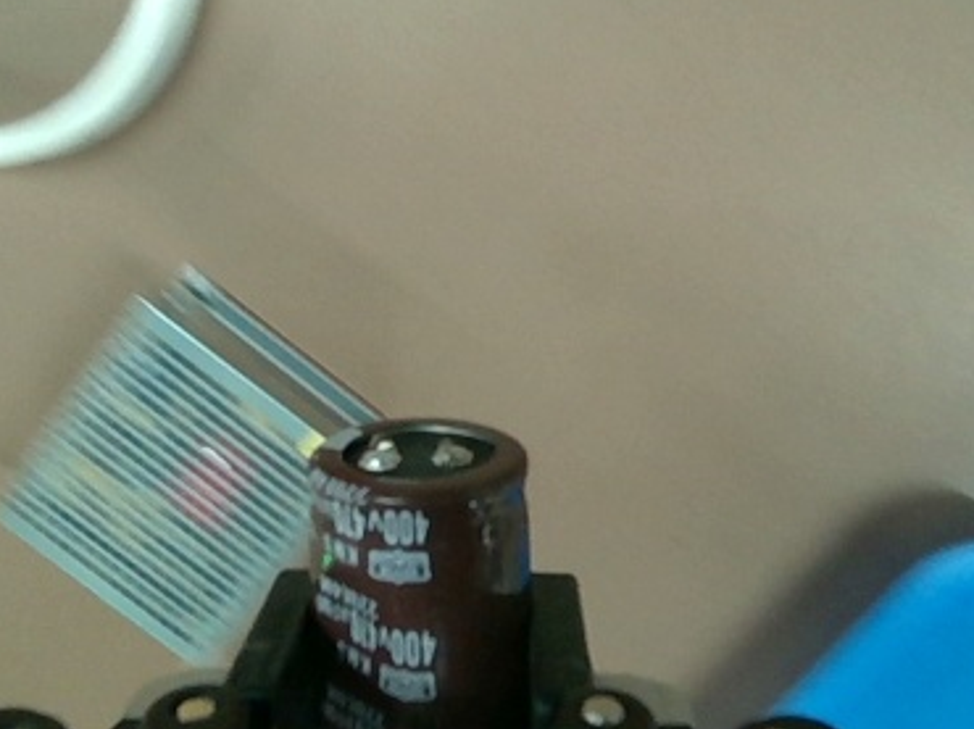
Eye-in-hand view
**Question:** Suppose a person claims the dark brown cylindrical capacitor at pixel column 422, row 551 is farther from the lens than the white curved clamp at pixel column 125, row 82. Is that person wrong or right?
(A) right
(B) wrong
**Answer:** B

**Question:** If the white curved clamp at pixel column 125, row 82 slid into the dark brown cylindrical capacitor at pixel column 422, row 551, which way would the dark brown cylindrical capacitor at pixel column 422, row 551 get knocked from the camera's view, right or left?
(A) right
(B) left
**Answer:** A

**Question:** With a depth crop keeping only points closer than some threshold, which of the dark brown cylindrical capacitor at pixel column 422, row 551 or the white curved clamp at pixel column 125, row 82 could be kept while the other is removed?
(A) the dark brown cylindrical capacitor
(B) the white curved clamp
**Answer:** A

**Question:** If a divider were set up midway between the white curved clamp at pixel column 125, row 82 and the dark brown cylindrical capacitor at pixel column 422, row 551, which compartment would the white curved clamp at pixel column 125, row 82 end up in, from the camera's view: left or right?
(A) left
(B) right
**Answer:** A

